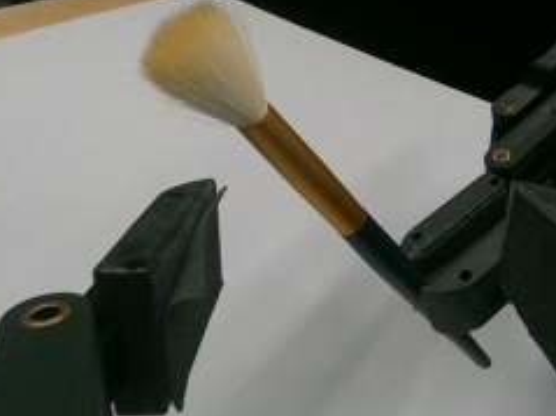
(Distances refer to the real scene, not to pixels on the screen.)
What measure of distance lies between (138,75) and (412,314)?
0.288 m

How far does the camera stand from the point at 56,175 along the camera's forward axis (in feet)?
1.016

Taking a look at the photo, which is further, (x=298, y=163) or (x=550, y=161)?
(x=550, y=161)

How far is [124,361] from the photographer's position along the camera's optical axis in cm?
7.2

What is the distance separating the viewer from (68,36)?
1.468 ft

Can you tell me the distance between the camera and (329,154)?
1.215 feet

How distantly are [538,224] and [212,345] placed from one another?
0.179 metres

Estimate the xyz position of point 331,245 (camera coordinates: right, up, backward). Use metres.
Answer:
(0.032, -0.022, -0.298)

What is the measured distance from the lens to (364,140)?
0.393m

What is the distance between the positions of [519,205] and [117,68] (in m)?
0.386

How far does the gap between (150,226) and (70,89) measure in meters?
0.343

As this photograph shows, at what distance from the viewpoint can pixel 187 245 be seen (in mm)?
82

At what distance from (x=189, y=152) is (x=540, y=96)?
9.46 inches

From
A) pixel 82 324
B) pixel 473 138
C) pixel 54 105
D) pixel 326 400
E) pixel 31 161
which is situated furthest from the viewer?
pixel 473 138

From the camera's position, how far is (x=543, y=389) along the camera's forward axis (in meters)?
0.243

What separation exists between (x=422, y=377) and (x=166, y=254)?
0.200 m

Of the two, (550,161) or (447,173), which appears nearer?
(550,161)

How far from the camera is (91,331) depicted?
0.065 meters

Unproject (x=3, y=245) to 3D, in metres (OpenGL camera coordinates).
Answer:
(-0.137, -0.018, -0.263)

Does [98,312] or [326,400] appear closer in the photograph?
[98,312]

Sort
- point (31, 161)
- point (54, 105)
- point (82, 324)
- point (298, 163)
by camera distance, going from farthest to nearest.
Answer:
point (54, 105)
point (31, 161)
point (298, 163)
point (82, 324)

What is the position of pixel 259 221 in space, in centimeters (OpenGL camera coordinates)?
(-1.1, -0.8, -30.4)

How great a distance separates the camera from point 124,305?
70 mm
